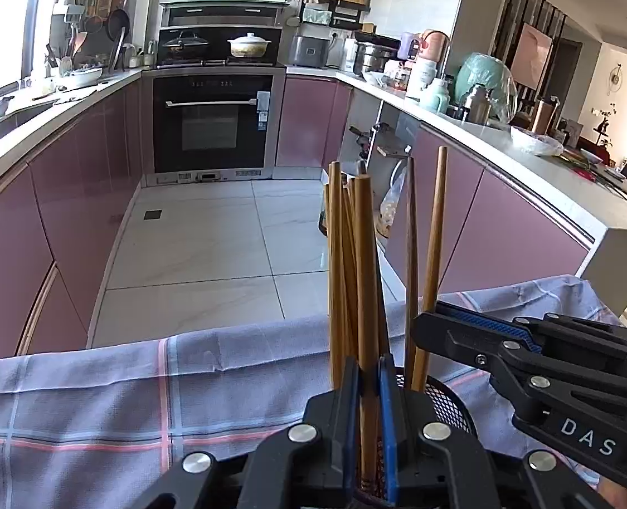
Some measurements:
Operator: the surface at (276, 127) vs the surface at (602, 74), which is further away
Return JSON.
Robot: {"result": "surface at (602, 74)"}
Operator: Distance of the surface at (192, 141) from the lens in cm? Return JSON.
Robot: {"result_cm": 204.8}
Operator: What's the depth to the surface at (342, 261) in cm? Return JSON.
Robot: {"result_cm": 15.5}
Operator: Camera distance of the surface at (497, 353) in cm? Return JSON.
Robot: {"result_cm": 11.7}
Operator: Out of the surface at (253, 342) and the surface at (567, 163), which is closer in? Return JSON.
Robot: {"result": "surface at (253, 342)"}
